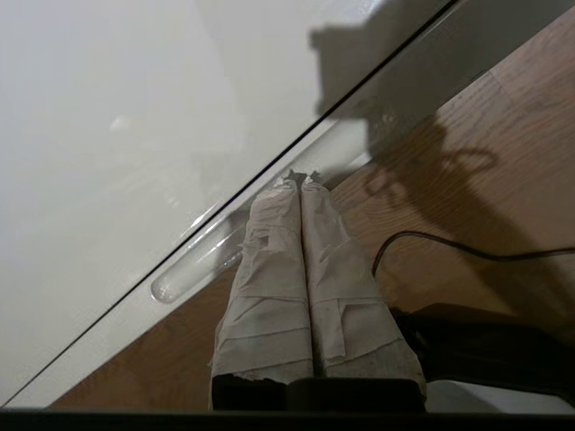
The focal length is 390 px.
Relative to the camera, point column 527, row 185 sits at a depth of 26 inches.
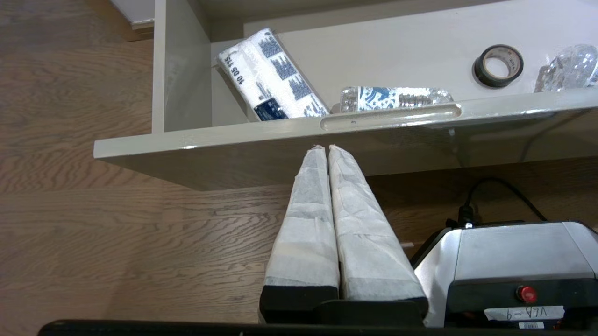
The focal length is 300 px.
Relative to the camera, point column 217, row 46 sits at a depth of 21 inches.
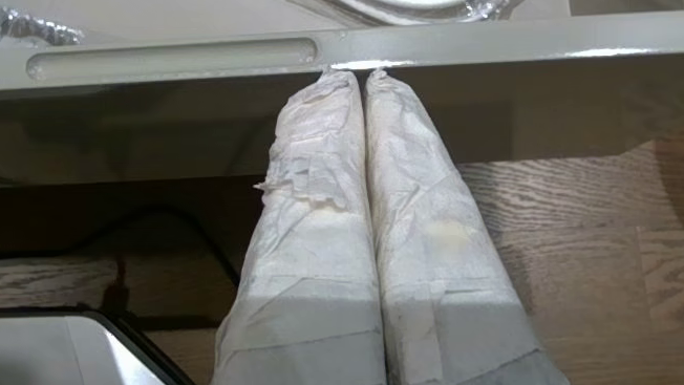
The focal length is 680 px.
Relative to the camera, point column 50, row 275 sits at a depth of 33 inches.
